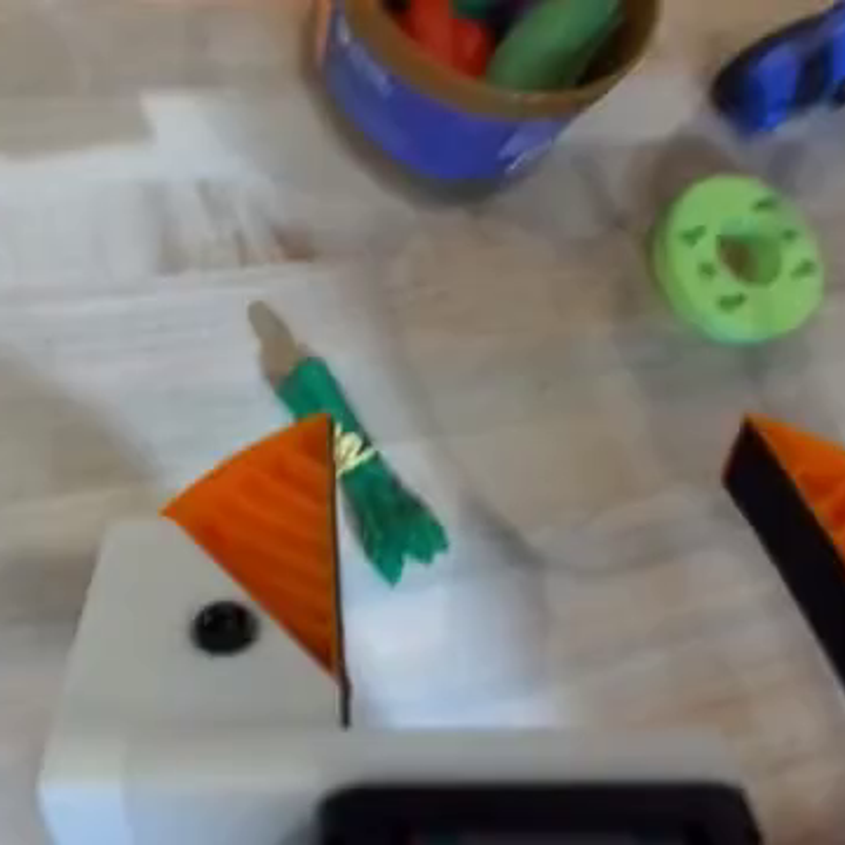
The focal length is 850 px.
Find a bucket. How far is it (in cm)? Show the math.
Pixel: (463, 130)
Opposite edges: (327, 92), (606, 92)
Size in the image = 606 - 327 = 279 px
True size: about 12.1 cm
Distance from the camera = focal length * true size / size in the image = 850 * 12.1 / 279 = 36.9 cm
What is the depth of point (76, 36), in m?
0.402
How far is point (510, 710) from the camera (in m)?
0.365
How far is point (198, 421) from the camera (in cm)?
36.5
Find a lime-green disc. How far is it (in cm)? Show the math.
Pixel: (738, 266)
Opposite edges: (692, 185), (781, 334)
Size in the image = sqrt((781 - 692)^2 + (334 - 185)^2) = 174 px
True size: about 8.7 cm
Distance from the camera = focal length * true size / size in the image = 850 * 8.7 / 174 = 42.5 cm
